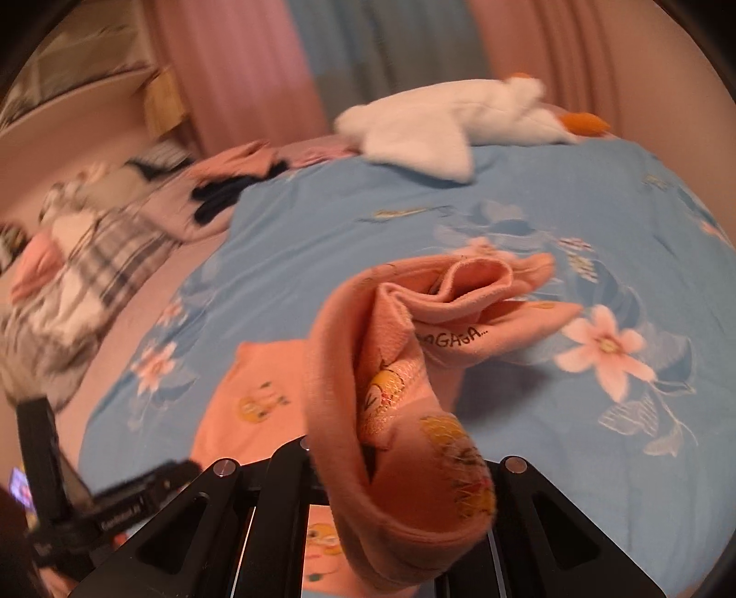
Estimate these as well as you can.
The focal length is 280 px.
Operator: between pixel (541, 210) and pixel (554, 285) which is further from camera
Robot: I'd go with pixel (541, 210).
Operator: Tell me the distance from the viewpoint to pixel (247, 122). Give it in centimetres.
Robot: Maybe 117.3 centimetres.
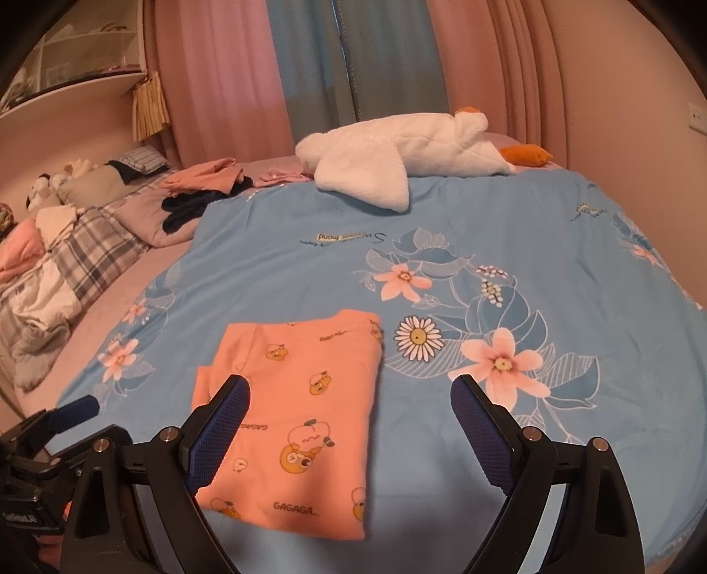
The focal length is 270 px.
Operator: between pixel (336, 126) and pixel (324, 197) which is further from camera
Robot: I'd go with pixel (336, 126).
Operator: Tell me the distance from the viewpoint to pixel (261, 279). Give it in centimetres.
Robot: Maybe 47.2 centimetres.
